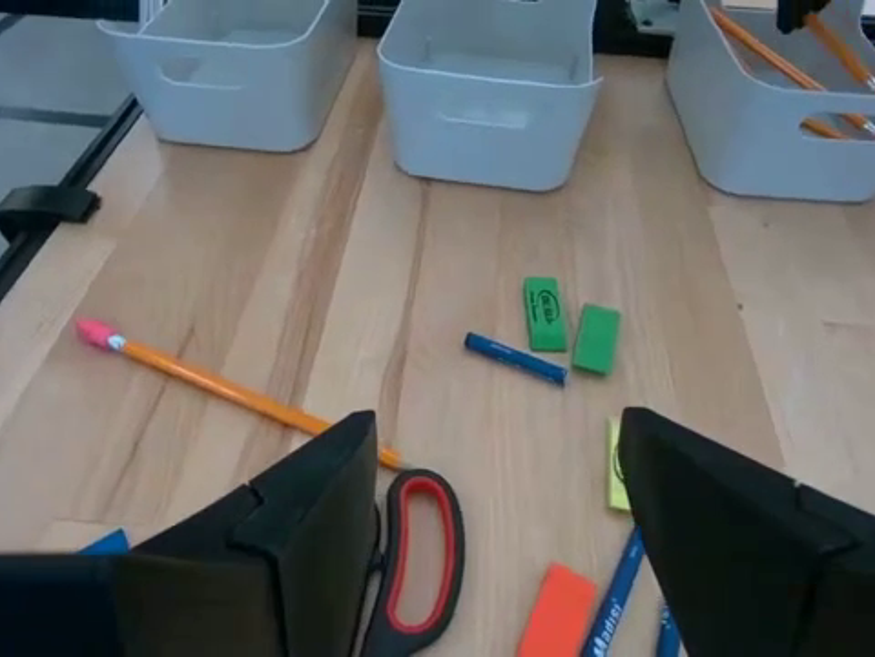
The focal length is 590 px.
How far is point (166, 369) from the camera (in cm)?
29.6
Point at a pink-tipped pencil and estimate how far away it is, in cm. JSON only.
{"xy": [228, 387], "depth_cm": 28.9}
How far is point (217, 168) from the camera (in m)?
0.411
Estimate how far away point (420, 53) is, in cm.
47.3
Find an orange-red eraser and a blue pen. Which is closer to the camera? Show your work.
Orange-red eraser: pixel (556, 612), depth ≈ 23.0 cm
Blue pen: pixel (514, 358), depth ≈ 30.7 cm
Comparison: 23.0 < 30.7
Closer to the camera: orange-red eraser
